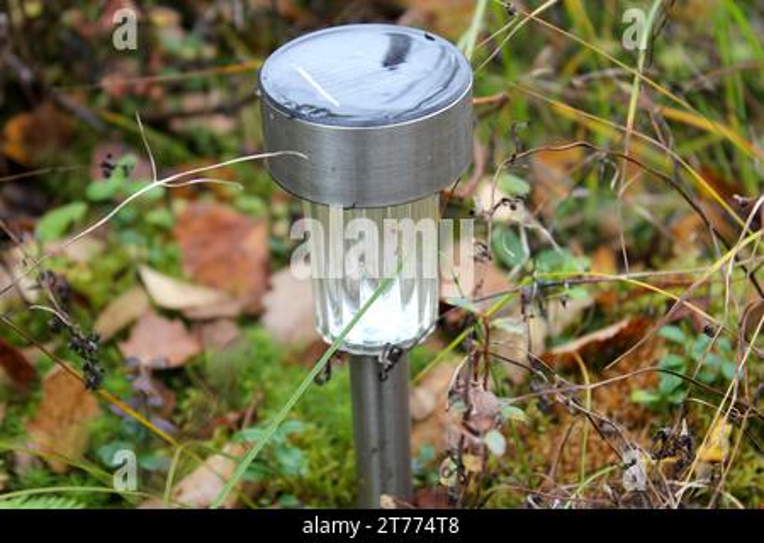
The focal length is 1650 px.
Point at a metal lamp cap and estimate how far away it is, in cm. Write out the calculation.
Location: (367, 114)
Edge pixels: (264, 116), (471, 112)
Size in the image = √((471 - 264)² + (116 - 112)²) = 207 px
True size ≈ 5.2 cm
Distance from the camera = focal length × true size / size in the image = 1650 × 5.2 / 207 = 41.4 cm
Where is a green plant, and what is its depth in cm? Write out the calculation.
Location: (681, 365)
Edge pixels: (634, 401), (729, 340)
Size in the image = √((729 - 634)² + (401 - 340)²) = 113 px
True size ≈ 3.4 cm
Distance from the camera = focal length × true size / size in the image = 1650 × 3.4 / 113 = 49.6 cm
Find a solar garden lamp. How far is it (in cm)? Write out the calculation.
Location: (372, 204)
Edge pixels: (362, 24), (379, 503)
Size in the image = √((379 - 362)² + (503 - 24)²) = 479 px
True size ≈ 12.5 cm
Distance from the camera = focal length × true size / size in the image = 1650 × 12.5 / 479 = 43.1 cm
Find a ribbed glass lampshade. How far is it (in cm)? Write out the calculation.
Location: (369, 270)
Edge pixels: (369, 353), (381, 207)
Size in the image = √((381 - 369)² + (353 - 207)²) = 146 px
True size ≈ 4.0 cm
Distance from the camera = focal length × true size / size in the image = 1650 × 4.0 / 146 = 45.2 cm
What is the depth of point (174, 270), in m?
0.614
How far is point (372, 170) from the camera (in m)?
0.410
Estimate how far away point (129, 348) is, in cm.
55.3
